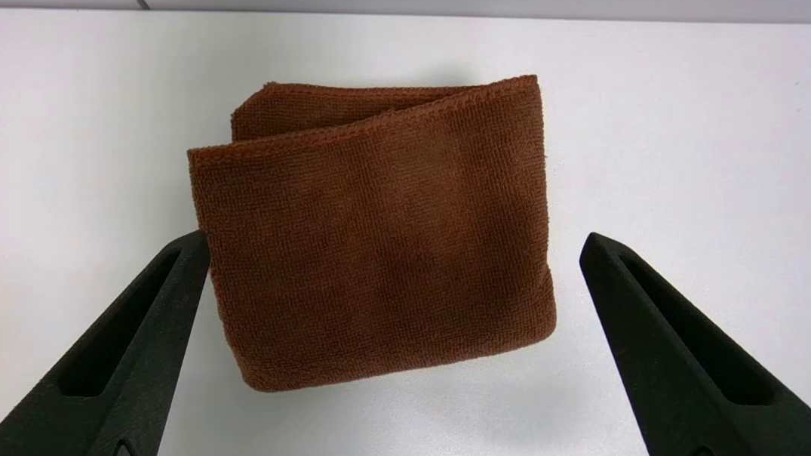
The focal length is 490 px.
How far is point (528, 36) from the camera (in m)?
0.23
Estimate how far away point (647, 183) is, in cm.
21.9
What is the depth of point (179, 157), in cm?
22.2
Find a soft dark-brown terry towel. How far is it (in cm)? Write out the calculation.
Position in the image: (372, 205)
Edges: (362, 89), (381, 373)
Size in pixels = sqrt((381 - 362)^2 + (373 - 89)^2) = 285 px
Physical size: about 10.3 cm
Depth = focal length * physical size / size in pixels = 490 * 10.3 / 285 = 17.7 cm
